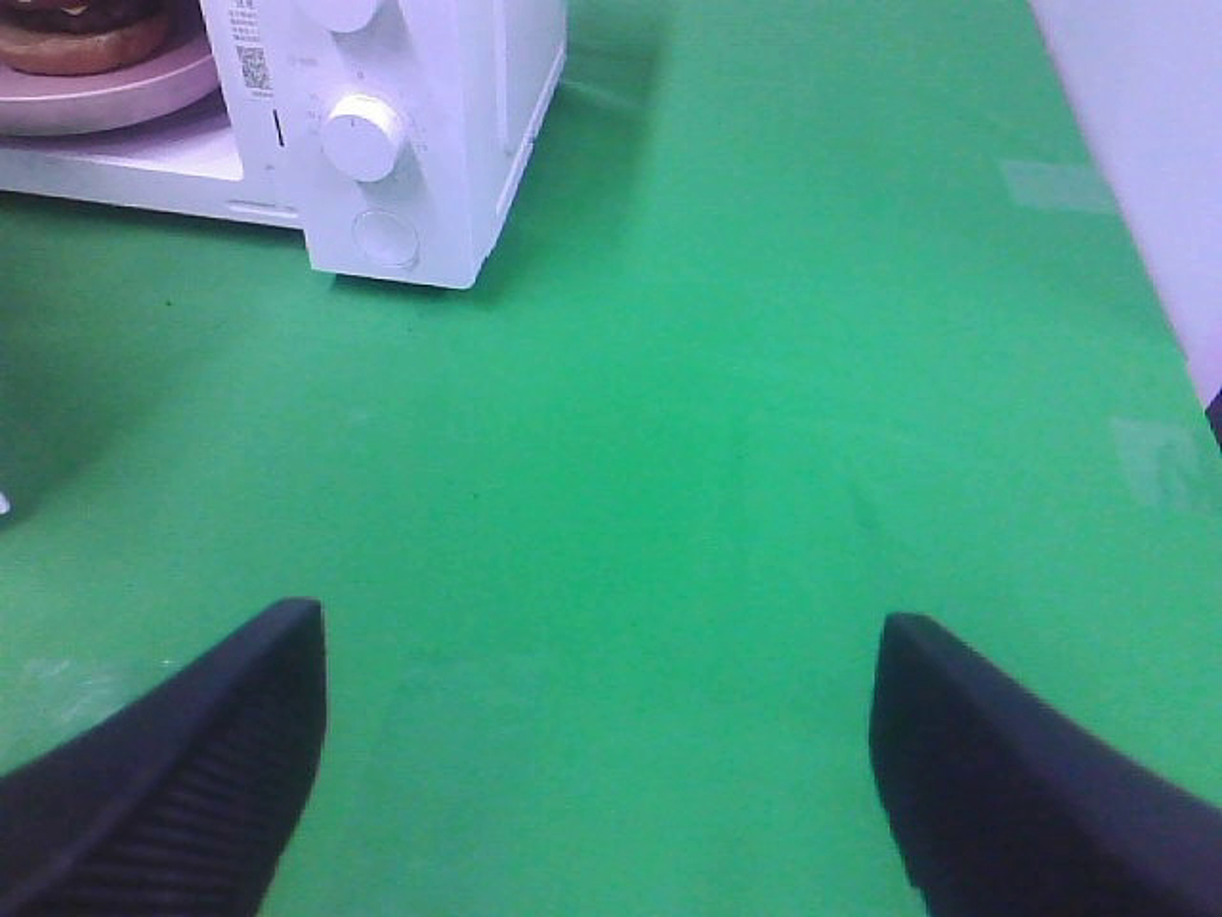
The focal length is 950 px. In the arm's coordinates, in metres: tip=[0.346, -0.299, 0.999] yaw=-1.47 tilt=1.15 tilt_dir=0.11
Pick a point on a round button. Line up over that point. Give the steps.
Round button: at (363, 128)
Spot straight below the gripper: below the image
Error right in the image ≈ -0.109 m
Error up in the image ≈ 0.346 m
Image right, in the arm's axes = (cos(yaw), sin(yaw)) = (cos(-1.47), sin(-1.47)) = (0.101, -0.995)
Image up, in the arm's axes = (-sin(yaw), cos(yaw)) = (0.995, 0.101)
Move = error right × image right + error up × image up = -0.109 × (0.101, -0.995) + 0.346 × (0.995, 0.101) = (0.333, 0.143) m
Target = tip + move = (0.346, -0.299) + (0.333, 0.143) = (0.679, -0.156) m
Distance to move = √(0.333² + 0.143²) = 0.362 m
Already lined up (within 0.02 m)? 0.362 ≥ 0.02, so no
